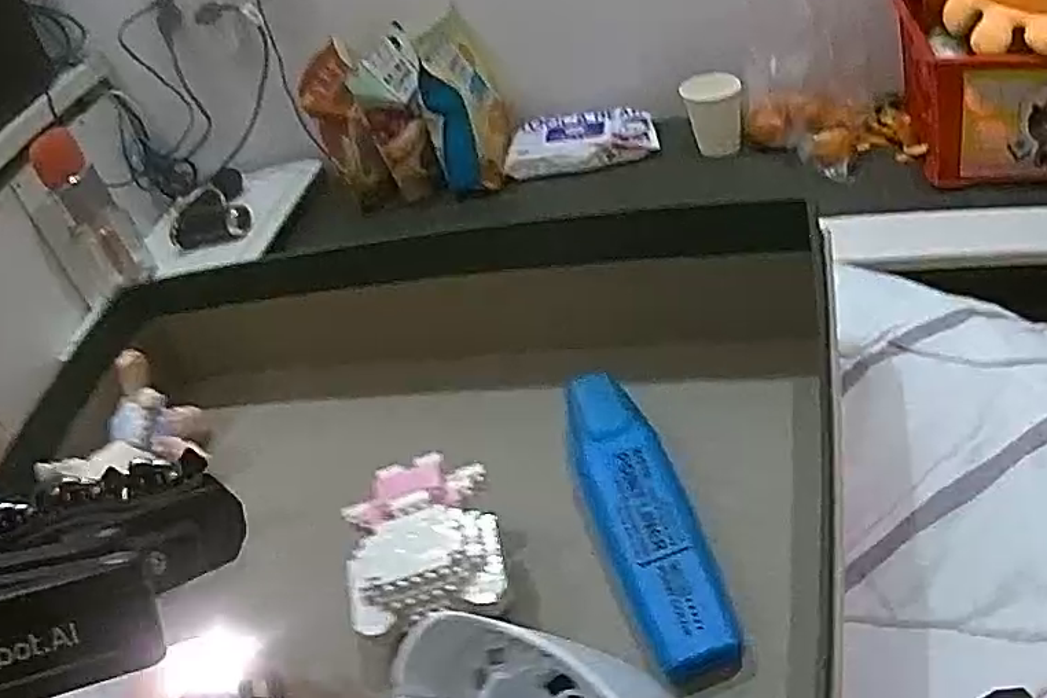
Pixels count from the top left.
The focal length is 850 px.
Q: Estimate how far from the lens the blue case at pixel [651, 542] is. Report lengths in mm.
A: around 223 mm
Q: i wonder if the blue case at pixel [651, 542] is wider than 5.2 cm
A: no
